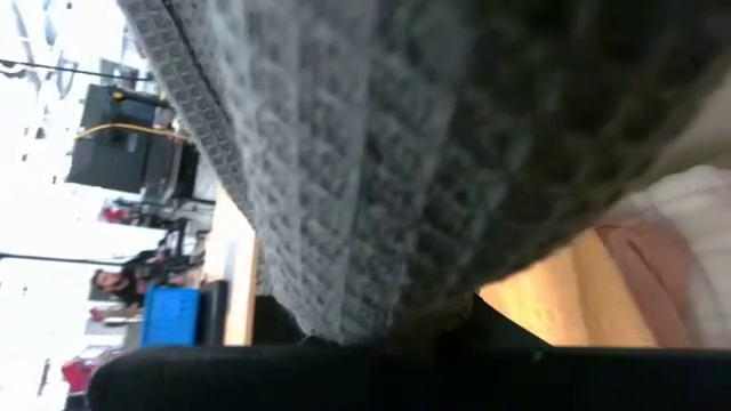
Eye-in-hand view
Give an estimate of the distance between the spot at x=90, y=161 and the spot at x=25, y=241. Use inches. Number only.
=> 39.5
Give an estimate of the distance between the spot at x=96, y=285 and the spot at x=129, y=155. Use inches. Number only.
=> 40.4
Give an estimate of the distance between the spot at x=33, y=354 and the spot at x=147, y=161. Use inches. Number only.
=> 64.9
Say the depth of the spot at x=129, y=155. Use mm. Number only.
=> 2167
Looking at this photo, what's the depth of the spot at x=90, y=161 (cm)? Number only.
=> 208.6
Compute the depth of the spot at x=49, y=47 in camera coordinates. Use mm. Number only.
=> 2476
